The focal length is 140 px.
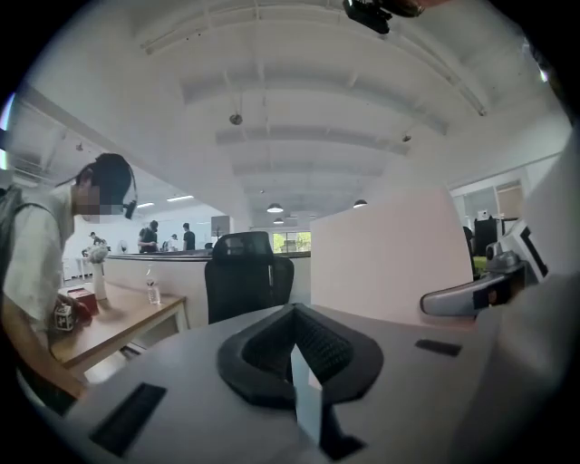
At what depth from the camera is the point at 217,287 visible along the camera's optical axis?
66.9 cm

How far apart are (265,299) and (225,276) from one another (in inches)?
9.97

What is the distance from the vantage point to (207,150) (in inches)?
95.93

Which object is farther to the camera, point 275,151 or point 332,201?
point 332,201

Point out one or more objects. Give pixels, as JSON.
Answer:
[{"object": "folder", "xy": [389, 264]}]

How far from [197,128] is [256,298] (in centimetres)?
312.6

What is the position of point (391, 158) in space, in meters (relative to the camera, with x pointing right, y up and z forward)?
(2.900, 2.207, 3.157)

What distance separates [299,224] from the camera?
6257 millimetres

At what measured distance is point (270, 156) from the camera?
335.7 centimetres

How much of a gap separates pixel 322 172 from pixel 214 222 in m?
4.079

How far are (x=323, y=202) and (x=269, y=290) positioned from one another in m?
5.398

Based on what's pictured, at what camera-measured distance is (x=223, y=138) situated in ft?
8.335

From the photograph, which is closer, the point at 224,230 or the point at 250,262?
the point at 250,262

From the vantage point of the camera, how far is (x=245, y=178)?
162.96 inches

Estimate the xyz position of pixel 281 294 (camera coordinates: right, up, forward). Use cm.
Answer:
(-5.5, -31.4, 66.5)

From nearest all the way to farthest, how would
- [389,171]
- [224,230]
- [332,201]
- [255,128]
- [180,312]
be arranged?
[180,312] < [255,128] < [389,171] < [224,230] < [332,201]

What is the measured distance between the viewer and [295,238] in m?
6.095

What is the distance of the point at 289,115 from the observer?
2201 millimetres
